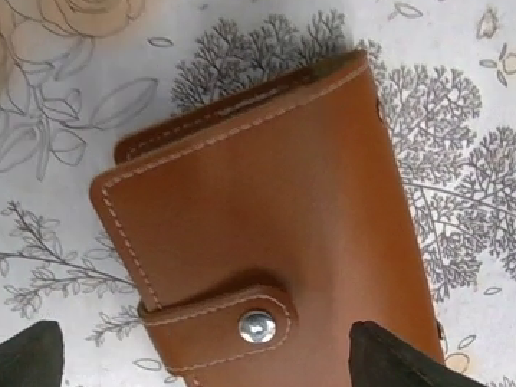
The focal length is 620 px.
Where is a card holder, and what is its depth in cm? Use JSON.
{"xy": [250, 200], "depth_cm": 15.5}
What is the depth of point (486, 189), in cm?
18.7
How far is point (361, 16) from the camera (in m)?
0.162
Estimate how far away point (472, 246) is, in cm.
19.3
